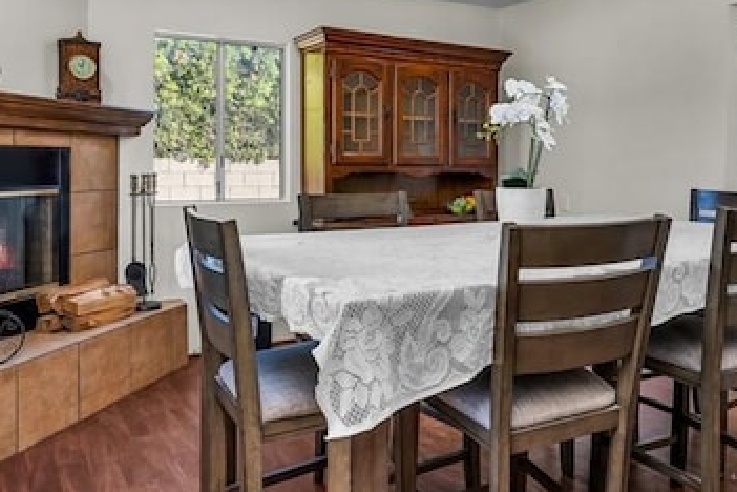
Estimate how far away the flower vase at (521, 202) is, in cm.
234.6
